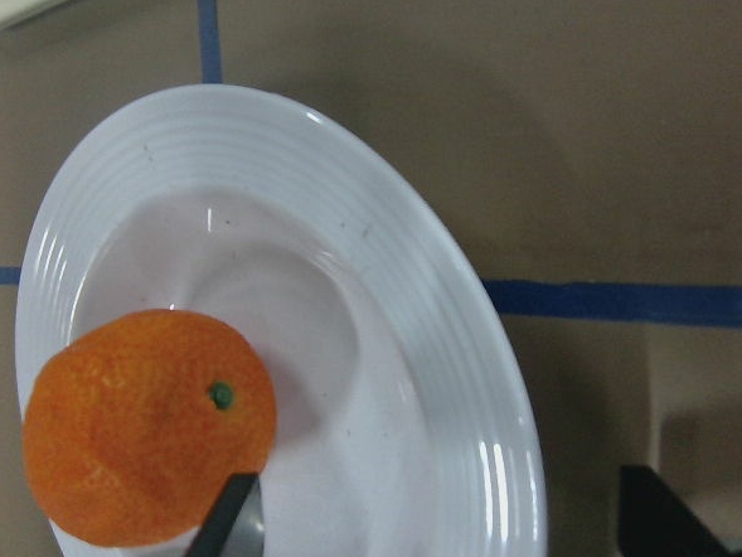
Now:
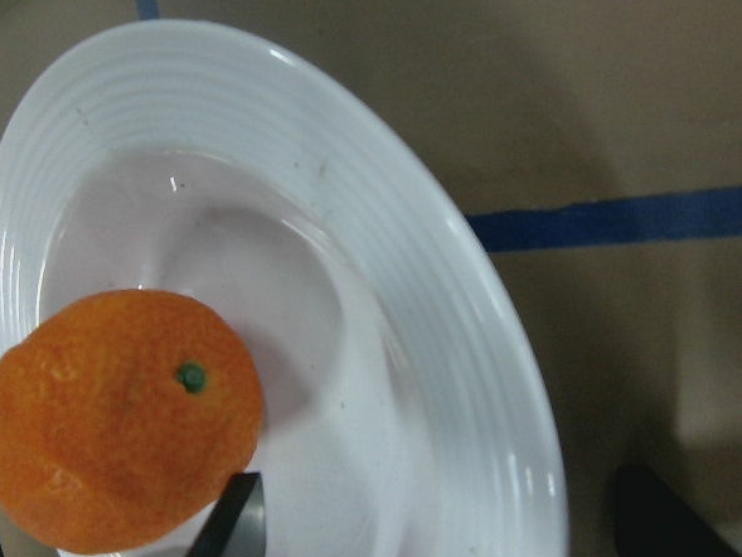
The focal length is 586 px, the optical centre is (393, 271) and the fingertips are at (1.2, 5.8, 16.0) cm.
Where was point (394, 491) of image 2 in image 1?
[388, 516]
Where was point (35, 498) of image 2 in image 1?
[72, 490]
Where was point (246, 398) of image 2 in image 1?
[265, 418]
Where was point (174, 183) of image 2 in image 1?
[220, 219]
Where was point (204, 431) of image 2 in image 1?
[228, 445]
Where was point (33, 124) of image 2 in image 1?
[99, 152]
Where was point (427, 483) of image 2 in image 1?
[422, 510]
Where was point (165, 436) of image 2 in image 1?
[196, 446]
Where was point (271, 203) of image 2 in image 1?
[309, 248]
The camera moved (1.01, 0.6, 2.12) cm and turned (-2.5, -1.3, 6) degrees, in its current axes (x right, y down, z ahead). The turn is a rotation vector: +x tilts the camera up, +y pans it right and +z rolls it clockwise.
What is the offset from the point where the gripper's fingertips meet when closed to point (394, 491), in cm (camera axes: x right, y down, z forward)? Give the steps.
In image 1: (388, 516)
Lens distortion: small
Without the rotation = (388, 516) rotated by (2.5, 1.3, -6) degrees = (425, 485)
Shift in x = 425 - 394 = 31 px
Pixels from centre = 425 - 393 = 32 px
Depth = (focal length * move right - pixels from centre * move ahead) / shift = (586 * 1.01 - 32 * 2.12) / 31 = (591.86 - 67.84) / 31 = 524.02 / 31 = 16.9 cm
Right of the camera = (x - centre x) * depth / focal length = (394 - 393) * 16.9 / 586 = 0.0 cm
Down from the camera = (y - centre y) * depth / focal length = (491 - 271) * 16.9 / 586 = 6.3 cm
From the fingertips = (right, down, depth) - fingertips = (0.0, 6.3, 16.9) - (1.2, 5.8, 16.0) = (-1.2, 0.5, 0.9) cm
If I closed now, would that point be between the fingertips? maybe
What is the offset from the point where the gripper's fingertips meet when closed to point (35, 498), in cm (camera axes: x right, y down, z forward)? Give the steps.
In image 1: (72, 490)
Lens distortion: small
Without the rotation = (72, 490) rotated by (2.5, 1.3, -6) degrees = (117, 490)
Shift in x = 117 - 35 = 82 px
Pixels from centre = 117 - 393 = -276 px
Depth = (focal length * move right - pixels from centre * move ahead) / shift = (586 * 1.01 - (-276) * 2.12) / 82 = (591.86 - (-585.12)) / 82 = 1176.98 / 82 = 14.4 cm
Right of the camera = (x - centre x) * depth / focal length = (35 - 393) * 14.4 / 586 = -8.8 cm
Down from the camera = (y - centre y) * depth / focal length = (498 - 271) * 14.4 / 586 = 5.6 cm
From the fingertips = (right, down, depth) - fingertips = (-8.8, 5.6, 14.4) - (1.2, 5.8, 16.0) = (-10.0, -0.2, -1.6) cm
If I closed now, would that point be between the fingertips? no
